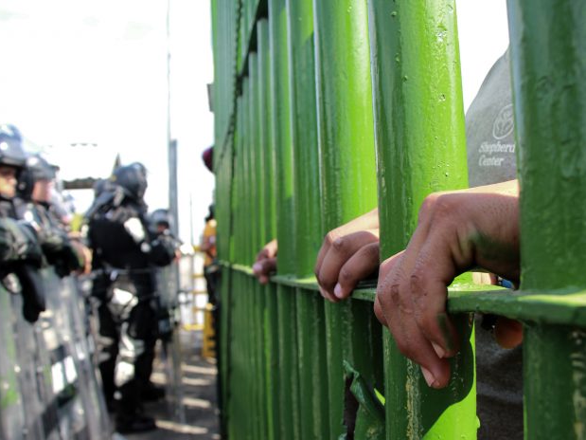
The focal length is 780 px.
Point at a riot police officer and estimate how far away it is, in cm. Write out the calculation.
Position in the image: (132, 279)
Opposite edges: (122, 167), (128, 432)
Span in the image = sqrt((128 - 122)^2 + (432 - 167)^2) = 265 px
Actual span: about 165.8 cm
Depth = focal length * actual span / span in the image = 780 * 165.8 / 265 = 488.0 cm
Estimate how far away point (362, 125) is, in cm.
158.6
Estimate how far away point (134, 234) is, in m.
4.89
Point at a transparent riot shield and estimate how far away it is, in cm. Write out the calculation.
Position in the image: (170, 339)
Opposite edges: (165, 267), (176, 419)
Span in the image = sqrt((176 - 165)^2 + (419 - 267)^2) = 152 px
Actual span: about 96.9 cm
Depth = focal length * actual span / span in the image = 780 * 96.9 / 152 = 497.2 cm
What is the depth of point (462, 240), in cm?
131.9
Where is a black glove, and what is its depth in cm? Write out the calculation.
Position in the image: (30, 291)
Opposite edges: (26, 263), (36, 320)
Span in the image = sqrt((36 - 26)^2 + (320 - 263)^2) = 58 px
Actual span: about 21.3 cm
Depth = focal length * actual span / span in the image = 780 * 21.3 / 58 = 286.4 cm
